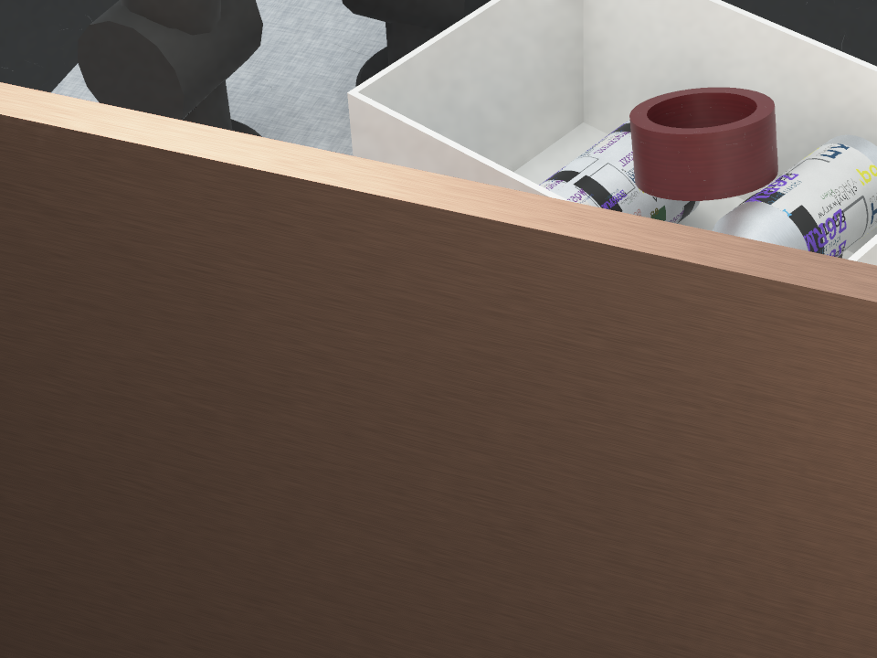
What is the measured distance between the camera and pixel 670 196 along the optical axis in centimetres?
140.9

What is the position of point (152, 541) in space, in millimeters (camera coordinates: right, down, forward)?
(-139, 103, 1004)

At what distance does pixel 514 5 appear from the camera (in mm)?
1560

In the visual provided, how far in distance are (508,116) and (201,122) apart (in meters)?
0.240

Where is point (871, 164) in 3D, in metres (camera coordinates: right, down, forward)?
(0.299, -0.114, 1.424)

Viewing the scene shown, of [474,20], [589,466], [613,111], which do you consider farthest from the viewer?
[613,111]

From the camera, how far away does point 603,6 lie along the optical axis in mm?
1615

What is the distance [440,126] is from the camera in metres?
1.557

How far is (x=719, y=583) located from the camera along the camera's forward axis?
34.10 inches

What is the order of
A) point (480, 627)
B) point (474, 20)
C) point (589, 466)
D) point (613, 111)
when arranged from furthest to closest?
point (613, 111), point (474, 20), point (480, 627), point (589, 466)

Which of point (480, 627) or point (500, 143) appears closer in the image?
point (480, 627)

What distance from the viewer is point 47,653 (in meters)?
1.109

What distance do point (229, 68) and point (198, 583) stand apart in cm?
64.0

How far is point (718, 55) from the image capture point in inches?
61.17

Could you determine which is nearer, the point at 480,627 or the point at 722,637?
the point at 722,637

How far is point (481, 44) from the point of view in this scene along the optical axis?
1.550 metres

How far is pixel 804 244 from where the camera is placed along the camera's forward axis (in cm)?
137.0

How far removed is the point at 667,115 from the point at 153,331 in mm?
647

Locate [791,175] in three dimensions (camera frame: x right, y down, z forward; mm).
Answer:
(241, -105, 1410)

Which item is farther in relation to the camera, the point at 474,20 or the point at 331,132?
the point at 331,132

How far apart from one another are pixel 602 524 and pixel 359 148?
2.186 feet

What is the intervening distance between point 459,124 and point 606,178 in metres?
0.133

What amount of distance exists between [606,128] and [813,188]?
0.325 m
